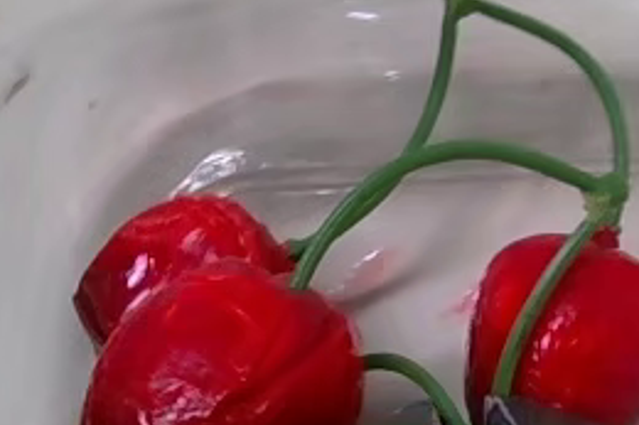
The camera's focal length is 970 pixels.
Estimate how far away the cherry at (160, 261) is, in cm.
12.7
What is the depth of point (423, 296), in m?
0.136
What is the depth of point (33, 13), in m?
0.141
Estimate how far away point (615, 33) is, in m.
0.132
